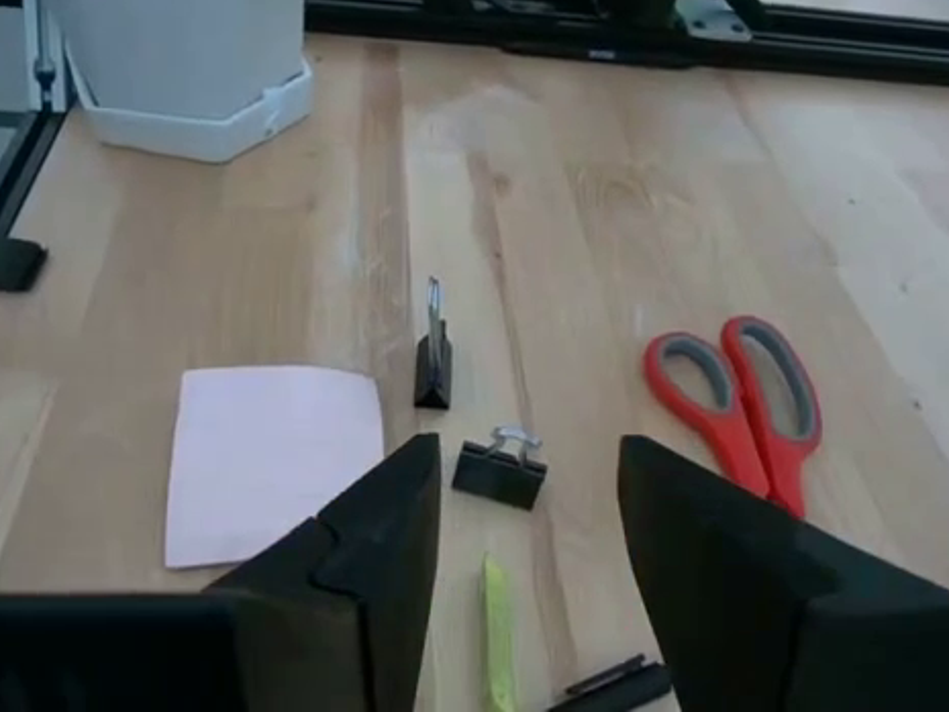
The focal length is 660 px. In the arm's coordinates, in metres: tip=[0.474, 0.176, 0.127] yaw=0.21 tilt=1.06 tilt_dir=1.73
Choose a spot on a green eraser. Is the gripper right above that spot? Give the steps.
Green eraser: at (498, 662)
Going straight down, the gripper lands at: (460, 669)
Gap right in the image ≈ 0.013 m
Gap up in the image ≈ 0.002 m
Image right, in the arm's axes = (cos(yaw), sin(yaw)) = (cos(0.21), sin(0.21)) = (0.978, 0.208)
Image up, in the arm's axes = (-sin(yaw), cos(yaw)) = (-0.208, 0.978)
Move = gap right × image right + gap up × image up = 0.013 × (0.978, 0.208) + 0.002 × (-0.208, 0.978) = (0.012, 0.005) m
Goal = tip + move = (0.474, 0.176) + (0.012, 0.005) = (0.486, 0.181) m
Length of the move = √(0.012² + 0.005²) = 0.013 m
Lined up (within 0.02 m)? 0.013 < 0.02, so yes
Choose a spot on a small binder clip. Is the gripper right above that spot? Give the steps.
Small binder clip: at (498, 476)
Going straight down, the gripper lands at: (460, 669)
Gap right in the image ≈ 0.014 m
Gap up in the image ≈ 0.064 m
Image right, in the arm's axes = (cos(yaw), sin(yaw)) = (cos(0.21), sin(0.21)) = (0.978, 0.208)
Image up, in the arm's axes = (-sin(yaw), cos(yaw)) = (-0.208, 0.978)
Move = gap right × image right + gap up × image up = 0.014 × (0.978, 0.208) + 0.064 × (-0.208, 0.978) = (0.000, 0.066) m
Goal = tip + move = (0.474, 0.176) + (0.000, 0.066) = (0.474, 0.242) m
Length of the move = √(0.000² + 0.066²) = 0.066 m
Lined up (within 0.02 m)? 0.066 ≥ 0.02, so no
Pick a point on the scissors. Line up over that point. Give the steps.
Scissors: at (762, 455)
Going straight down, the gripper lands at: (460, 669)
Gap right in the image ≈ 0.125 m
Gap up in the image ≈ 0.085 m
Image right, in the arm's axes = (cos(yaw), sin(yaw)) = (cos(0.21), sin(0.21)) = (0.978, 0.208)
Image up, in the arm's axes = (-sin(yaw), cos(yaw)) = (-0.208, 0.978)
Move = gap right × image right + gap up × image up = 0.125 × (0.978, 0.208) + 0.085 × (-0.208, 0.978) = (0.105, 0.109) m
Goal = tip + move = (0.474, 0.176) + (0.105, 0.109) = (0.579, 0.285) m
Length of the move = √(0.105² + 0.109²) = 0.151 m
Already lined up (within 0.02 m)? 0.151 ≥ 0.02, so no
